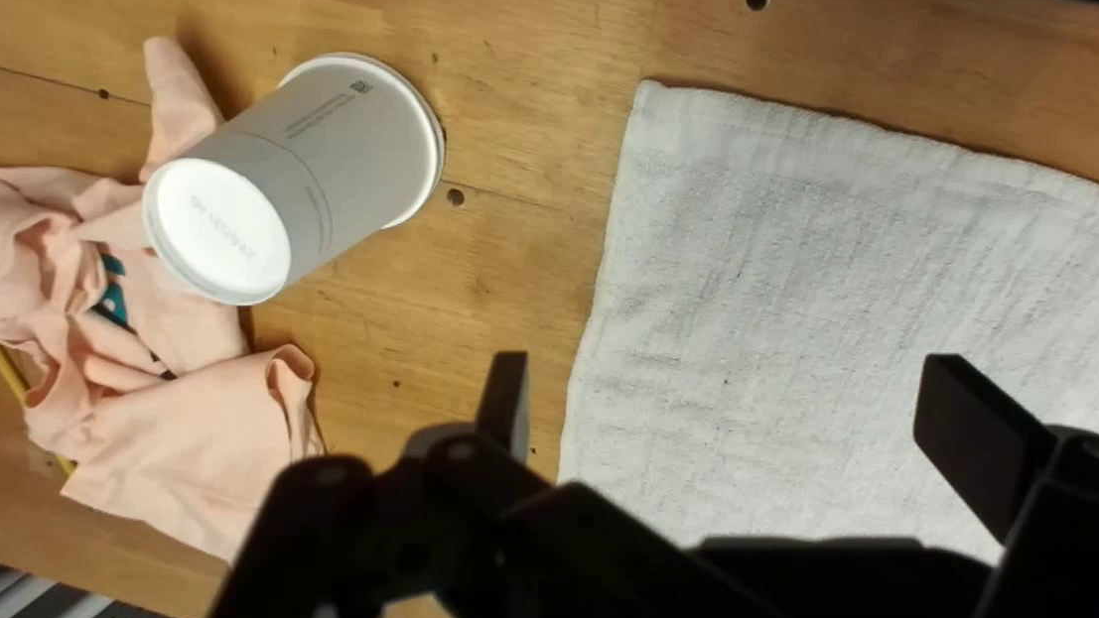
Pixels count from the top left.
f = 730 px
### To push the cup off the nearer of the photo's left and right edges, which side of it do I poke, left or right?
right

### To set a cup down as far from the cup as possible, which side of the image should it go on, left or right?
right

